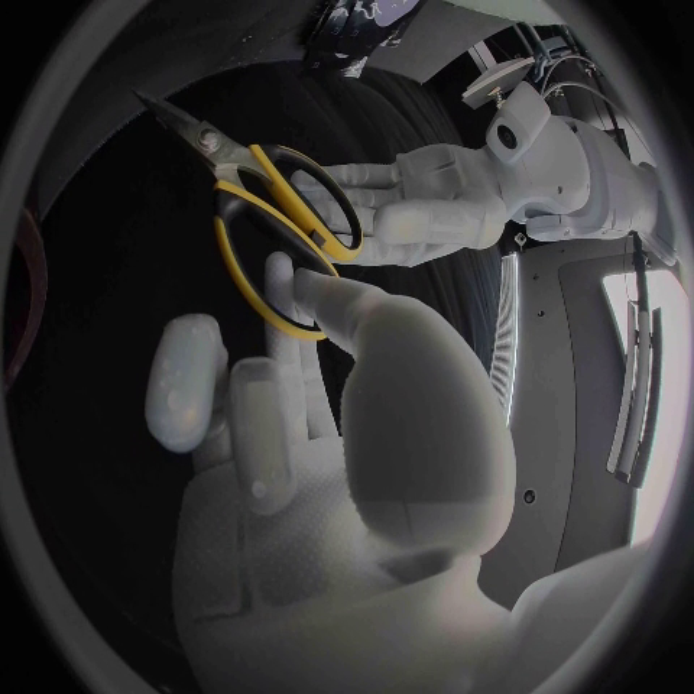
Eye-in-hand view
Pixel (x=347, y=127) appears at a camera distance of 59 centimeters.
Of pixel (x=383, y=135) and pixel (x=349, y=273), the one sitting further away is pixel (x=383, y=135).
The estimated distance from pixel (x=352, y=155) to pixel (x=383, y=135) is 31 centimeters.
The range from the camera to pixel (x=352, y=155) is 60 centimeters.
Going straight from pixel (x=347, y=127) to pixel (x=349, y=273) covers 52 centimeters.
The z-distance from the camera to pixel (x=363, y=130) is 64 centimeters.
